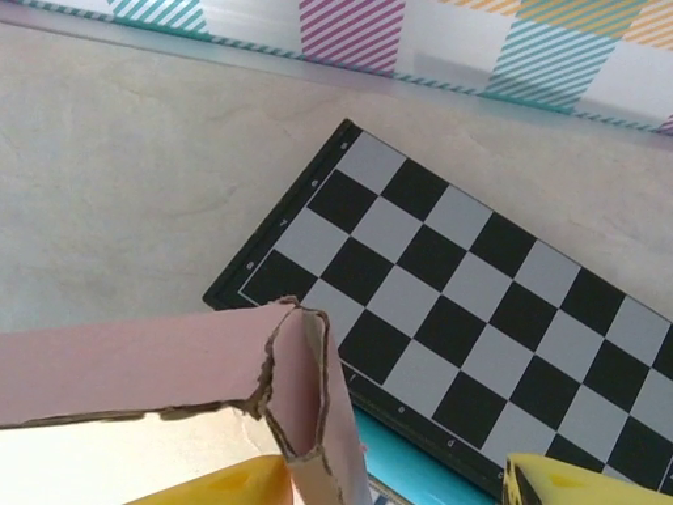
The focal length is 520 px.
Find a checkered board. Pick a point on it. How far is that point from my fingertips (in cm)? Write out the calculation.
Where the fingertips would meet: pixel (397, 480), depth ≈ 9.3 cm
Checkered board: pixel (487, 347), depth ≈ 36.7 cm
Ahead = object depth − fingertip depth = 36.7 − 9.3 = 27.4 cm
Right of the fingertips ≈ 6.9 cm
Down from the fingertips ≈ 0.8 cm
Total distance = √(ahead² + right² + down²) = √(27.4² + 6.9² + 0.8²) = 28.3 cm
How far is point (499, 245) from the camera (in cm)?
39.0
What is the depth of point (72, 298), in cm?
38.7
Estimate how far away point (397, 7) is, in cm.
41.2
